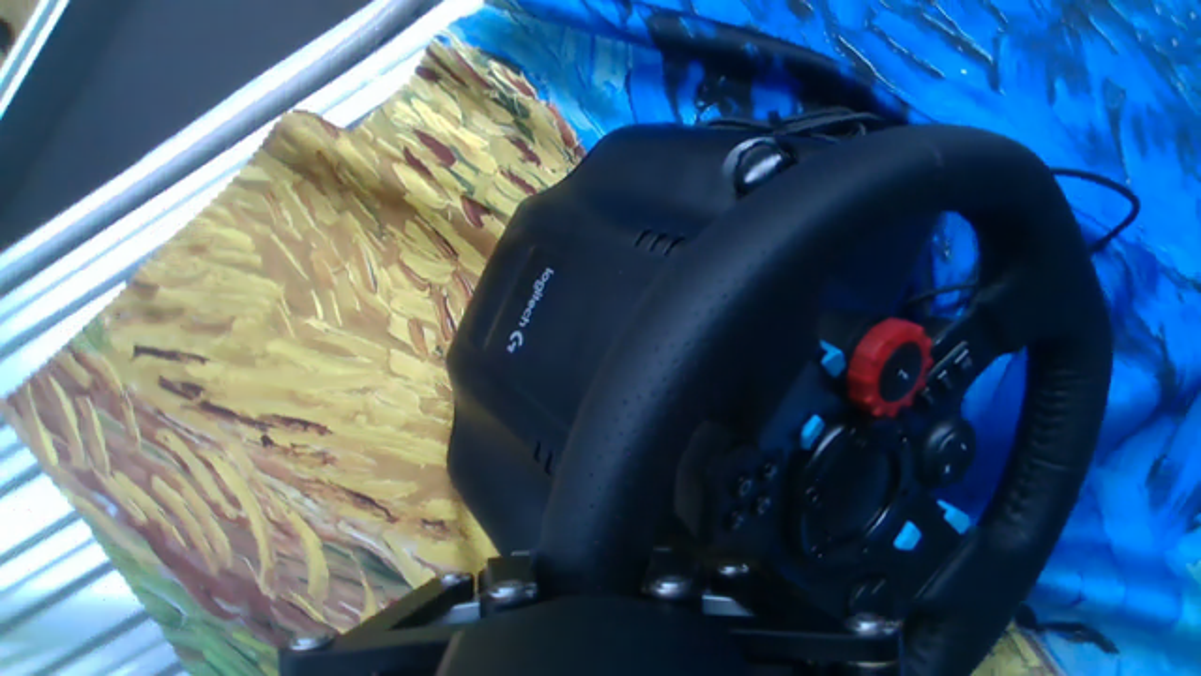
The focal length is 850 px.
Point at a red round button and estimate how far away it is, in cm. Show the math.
Position in the image: (890, 365)
Endpoints: (867, 412), (911, 323)
Span in pixels = √((911 - 867)² + (412 - 323)²) = 99 px
Physical span ≈ 3.4 cm
Distance = focal length · physical span / span in pixels = 850 · 3.4 / 99 = 29.2 cm
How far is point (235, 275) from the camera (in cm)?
54.2
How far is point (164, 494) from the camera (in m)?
0.55
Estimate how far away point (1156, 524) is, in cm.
47.1
